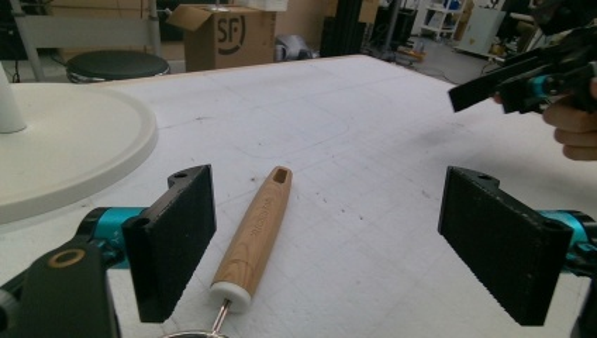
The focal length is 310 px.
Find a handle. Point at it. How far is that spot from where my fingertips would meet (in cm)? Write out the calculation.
Where the fingertips would meet: at (324, 189), depth ≈ 11.4 cm
Handle: at (256, 237), depth ≈ 17.4 cm
Forward = object depth − fingertip depth = 17.4 − 11.4 = 6.0 cm
Right of the fingertips ≈ -3.3 cm
Down from the fingertips ≈ 3.1 cm
Total distance = √(forward² + right² + down²) = √(6.0² + (-3.3)² + 3.1²) = 7.5 cm
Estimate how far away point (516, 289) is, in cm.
6.9
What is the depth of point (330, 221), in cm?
21.9
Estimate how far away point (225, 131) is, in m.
0.308
